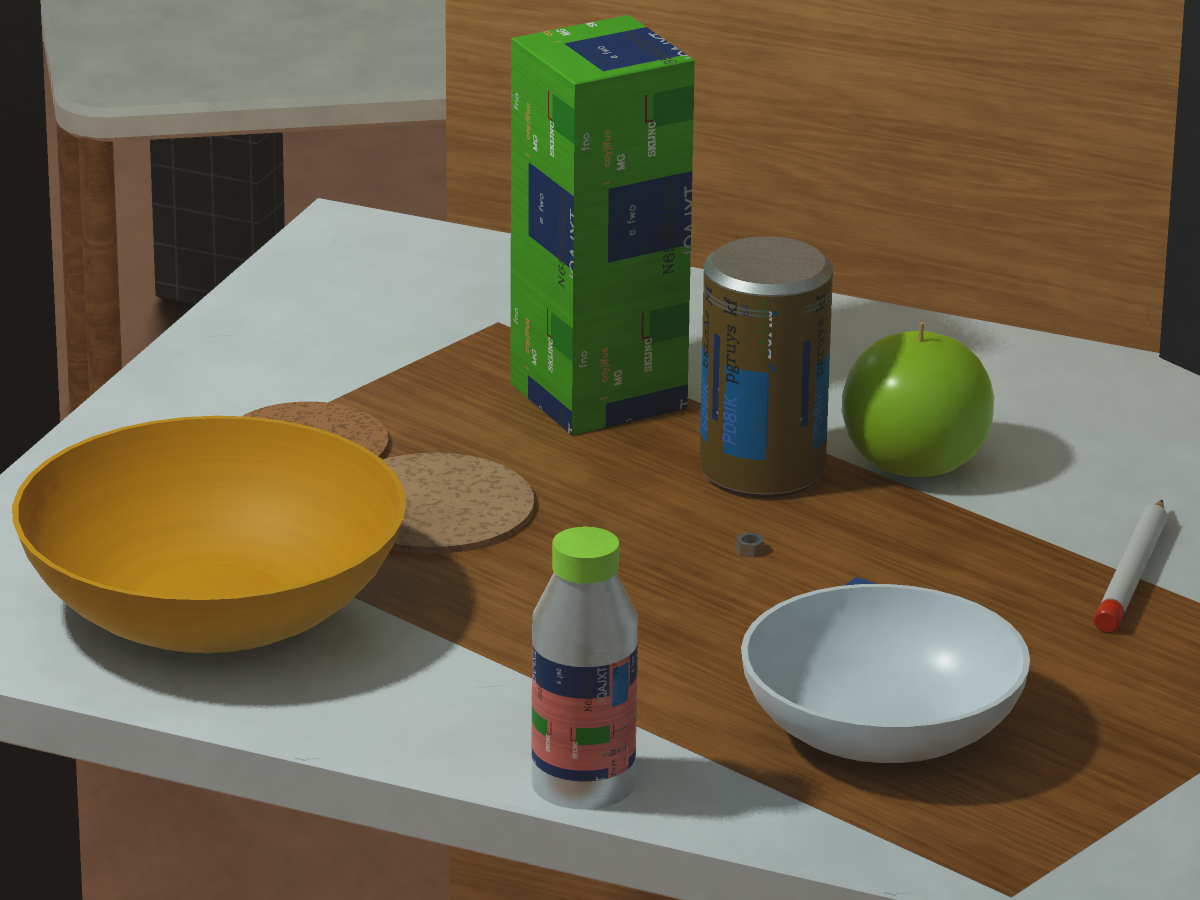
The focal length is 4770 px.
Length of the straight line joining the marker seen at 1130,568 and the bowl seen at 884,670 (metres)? I'd say 0.16 meters.
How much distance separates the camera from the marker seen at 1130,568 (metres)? About 2.38 meters from the camera.
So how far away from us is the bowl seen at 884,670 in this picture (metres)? Its depth is about 2.30 meters.
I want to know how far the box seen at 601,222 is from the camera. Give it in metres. Close to 2.48 meters.
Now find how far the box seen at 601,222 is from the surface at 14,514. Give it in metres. About 0.36 meters, straight-line.
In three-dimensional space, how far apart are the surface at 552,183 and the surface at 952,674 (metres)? About 0.37 meters apart.
